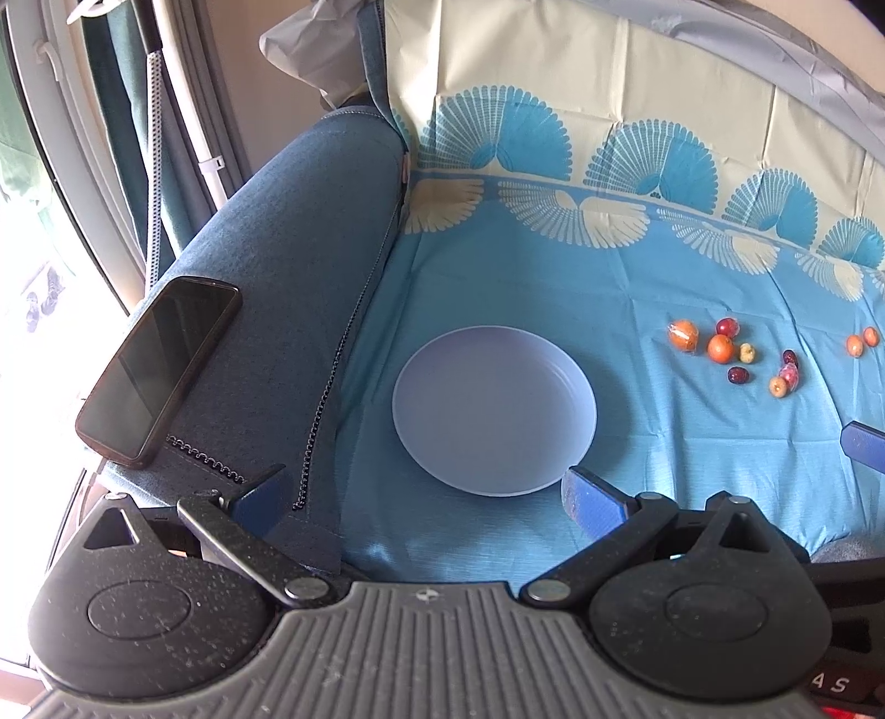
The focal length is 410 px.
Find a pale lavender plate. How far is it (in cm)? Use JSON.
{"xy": [495, 409], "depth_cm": 40.7}
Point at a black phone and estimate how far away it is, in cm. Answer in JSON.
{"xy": [158, 368], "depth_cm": 24.8}
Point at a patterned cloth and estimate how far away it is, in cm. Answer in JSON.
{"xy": [609, 287], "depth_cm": 52.9}
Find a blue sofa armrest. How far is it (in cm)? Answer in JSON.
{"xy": [288, 276], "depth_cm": 35.3}
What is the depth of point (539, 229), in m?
0.61
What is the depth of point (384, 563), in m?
0.32
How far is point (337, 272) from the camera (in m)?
0.42
